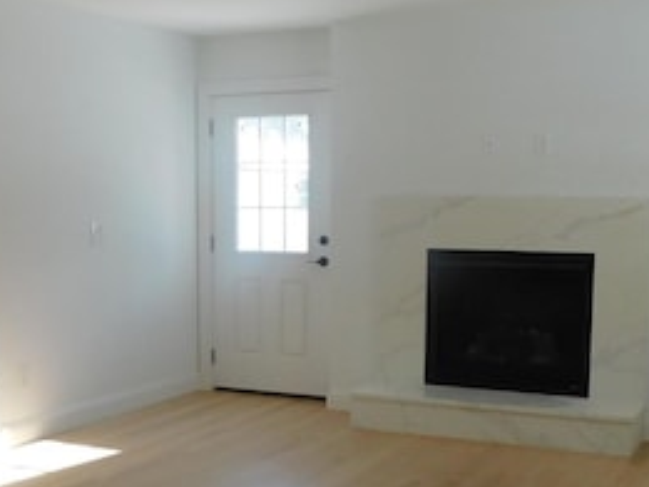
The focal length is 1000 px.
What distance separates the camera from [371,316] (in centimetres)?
627

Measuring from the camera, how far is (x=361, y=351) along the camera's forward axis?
20.7 feet

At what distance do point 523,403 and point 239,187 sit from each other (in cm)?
253

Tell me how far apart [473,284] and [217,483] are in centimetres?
205

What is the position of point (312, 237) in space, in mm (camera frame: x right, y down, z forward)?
(-85, -31, 6716)

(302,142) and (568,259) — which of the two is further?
(302,142)

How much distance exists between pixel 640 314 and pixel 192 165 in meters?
3.16

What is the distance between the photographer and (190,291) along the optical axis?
7023 mm

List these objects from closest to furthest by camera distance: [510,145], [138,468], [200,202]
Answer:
1. [138,468]
2. [510,145]
3. [200,202]

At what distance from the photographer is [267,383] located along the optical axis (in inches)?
273

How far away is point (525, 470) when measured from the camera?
195 inches

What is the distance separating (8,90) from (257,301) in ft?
7.62

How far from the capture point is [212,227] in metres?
7.01

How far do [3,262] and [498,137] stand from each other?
9.42ft

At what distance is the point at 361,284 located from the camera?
6.32 metres

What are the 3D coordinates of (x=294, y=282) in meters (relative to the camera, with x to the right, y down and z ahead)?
(-0.20, 0.27, 6.81)

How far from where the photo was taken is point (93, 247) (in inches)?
238

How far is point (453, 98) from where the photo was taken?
6.02 meters

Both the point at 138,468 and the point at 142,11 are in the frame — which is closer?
the point at 138,468

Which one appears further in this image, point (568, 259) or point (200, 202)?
point (200, 202)

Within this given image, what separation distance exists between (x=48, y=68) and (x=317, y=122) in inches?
70.9

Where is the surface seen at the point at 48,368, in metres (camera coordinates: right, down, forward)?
(-1.59, 0.72, 5.68)

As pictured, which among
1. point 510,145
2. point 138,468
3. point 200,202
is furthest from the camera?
point 200,202
